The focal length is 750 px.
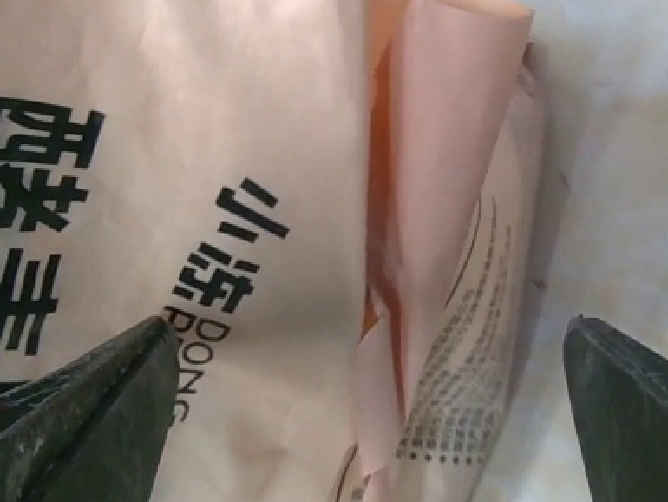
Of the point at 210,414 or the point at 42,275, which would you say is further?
the point at 210,414

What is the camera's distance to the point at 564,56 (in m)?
0.231

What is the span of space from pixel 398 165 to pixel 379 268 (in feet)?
0.077

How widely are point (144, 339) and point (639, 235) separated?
0.465 feet

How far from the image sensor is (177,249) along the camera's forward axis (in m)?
0.142

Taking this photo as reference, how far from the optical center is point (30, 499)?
91 mm

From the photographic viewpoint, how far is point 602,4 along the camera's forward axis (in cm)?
22.3

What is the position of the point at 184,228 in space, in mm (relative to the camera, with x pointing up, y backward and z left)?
(4, -141, 27)

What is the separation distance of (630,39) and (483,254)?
0.280 feet

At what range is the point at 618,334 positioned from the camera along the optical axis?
5.01 inches

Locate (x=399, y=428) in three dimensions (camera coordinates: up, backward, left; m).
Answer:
(-0.042, -0.180, -0.016)

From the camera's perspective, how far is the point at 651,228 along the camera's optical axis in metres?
0.205

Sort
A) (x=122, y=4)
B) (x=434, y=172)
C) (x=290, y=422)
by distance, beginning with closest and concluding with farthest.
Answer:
(x=122, y=4) → (x=434, y=172) → (x=290, y=422)

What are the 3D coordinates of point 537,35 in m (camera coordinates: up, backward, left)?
(0.070, -0.239, -0.067)

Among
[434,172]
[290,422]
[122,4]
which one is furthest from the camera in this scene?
[290,422]

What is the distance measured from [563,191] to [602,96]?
0.102 feet

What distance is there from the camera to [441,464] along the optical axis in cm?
20.6

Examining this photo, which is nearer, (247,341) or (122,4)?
(122,4)

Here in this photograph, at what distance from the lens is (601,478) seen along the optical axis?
0.124 meters

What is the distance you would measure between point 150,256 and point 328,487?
8.0 centimetres

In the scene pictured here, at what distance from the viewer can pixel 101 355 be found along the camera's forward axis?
12.1 cm

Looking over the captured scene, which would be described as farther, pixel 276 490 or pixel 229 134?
pixel 276 490
